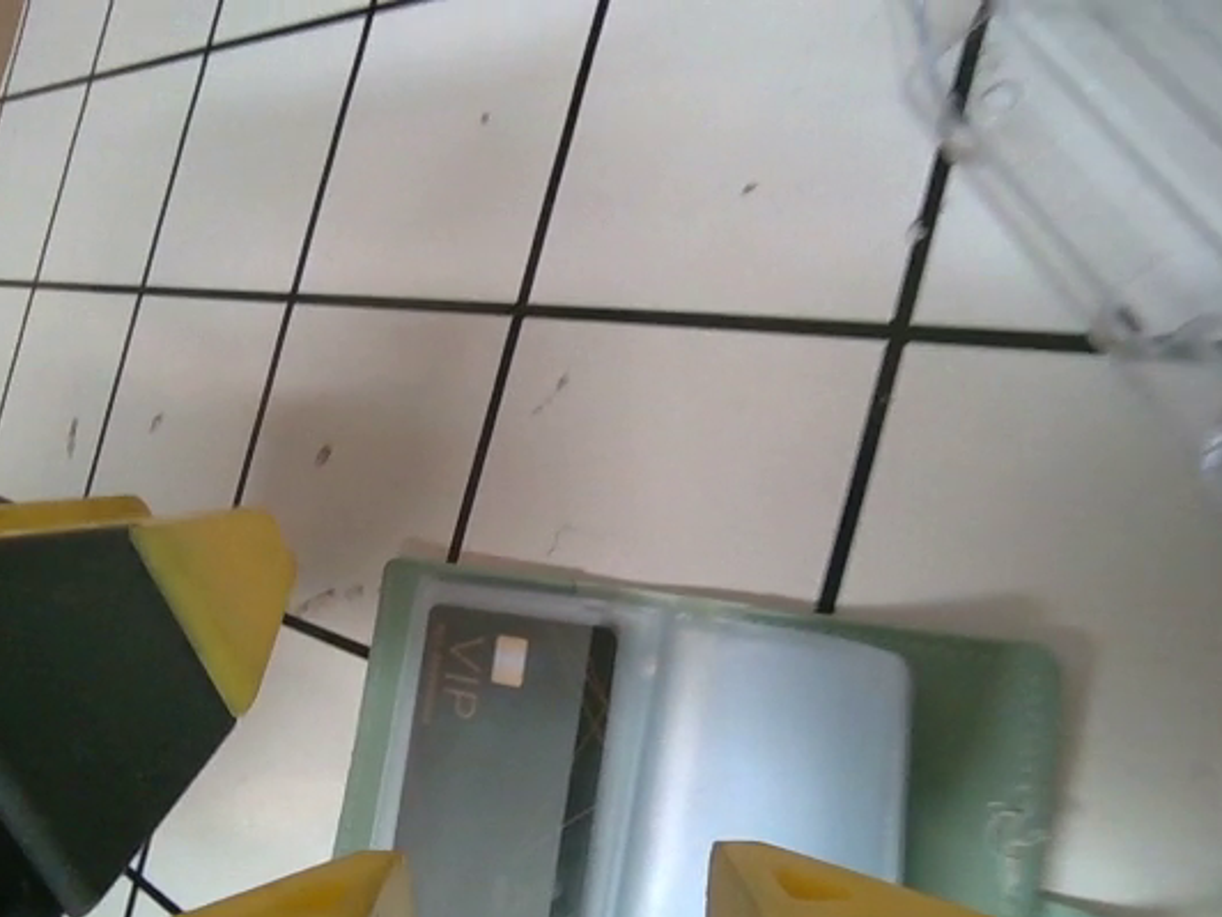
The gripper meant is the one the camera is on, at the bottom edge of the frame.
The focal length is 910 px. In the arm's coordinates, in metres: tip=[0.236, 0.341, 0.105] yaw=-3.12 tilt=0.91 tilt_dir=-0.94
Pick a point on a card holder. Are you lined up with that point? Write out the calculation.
Card holder: pixel (722, 794)
Going straight down, the gripper lands at: (864, 843)
Error right in the image ≈ -0.028 m
Error up in the image ≈ 0.010 m
Image right, in the arm's axes = (cos(yaw), sin(yaw)) = (cos(-3.12), sin(-3.12)) = (-1.000, -0.022)
Image up, in the arm's axes = (-sin(yaw), cos(yaw)) = (0.022, -1.000)
Move = error right × image right + error up × image up = -0.028 × (-1.000, -0.022) + 0.010 × (0.022, -1.000) = (0.028, -0.009) m
New position = tip + move = (0.236, 0.341) + (0.028, -0.009) = (0.264, 0.332) m
Length of the move = √(0.028² + (-0.009)²) = 0.029 m
Lined up (within 0.02 m)? 0.029 ≥ 0.02, so no
